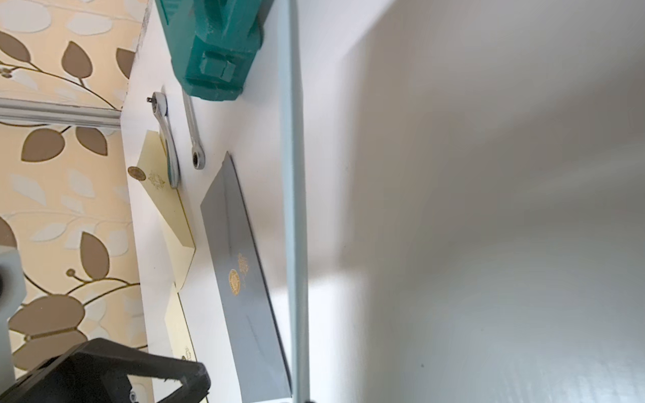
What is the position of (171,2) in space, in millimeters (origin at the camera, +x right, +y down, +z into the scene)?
(-132, -160, 299)

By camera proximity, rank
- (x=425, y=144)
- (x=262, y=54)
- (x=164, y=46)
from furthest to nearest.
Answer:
(x=164, y=46), (x=262, y=54), (x=425, y=144)

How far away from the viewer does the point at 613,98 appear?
0.391 ft

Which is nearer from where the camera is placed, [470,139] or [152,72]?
[470,139]

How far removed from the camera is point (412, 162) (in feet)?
0.58

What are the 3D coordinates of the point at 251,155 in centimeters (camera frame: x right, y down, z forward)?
(-6.5, -3.8, 30.6)

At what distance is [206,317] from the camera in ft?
1.37

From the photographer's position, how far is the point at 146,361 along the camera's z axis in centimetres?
20.1

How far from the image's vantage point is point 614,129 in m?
0.12

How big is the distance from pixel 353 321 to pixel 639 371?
0.13 metres

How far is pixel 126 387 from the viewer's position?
0.20 metres

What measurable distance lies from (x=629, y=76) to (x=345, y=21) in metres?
0.14

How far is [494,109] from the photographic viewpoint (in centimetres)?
14.7

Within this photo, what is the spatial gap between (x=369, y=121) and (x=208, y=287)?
0.30 meters

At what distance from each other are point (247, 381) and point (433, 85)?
300 mm

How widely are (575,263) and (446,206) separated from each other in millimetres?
51

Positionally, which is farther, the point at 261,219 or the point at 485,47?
the point at 261,219

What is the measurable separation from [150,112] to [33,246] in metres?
0.43

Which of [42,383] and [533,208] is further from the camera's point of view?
[42,383]

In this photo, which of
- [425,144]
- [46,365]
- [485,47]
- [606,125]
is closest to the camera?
[606,125]

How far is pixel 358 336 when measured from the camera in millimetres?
207

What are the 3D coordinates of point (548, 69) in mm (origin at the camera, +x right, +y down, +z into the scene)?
(79, -43, 133)

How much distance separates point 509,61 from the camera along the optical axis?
0.467ft
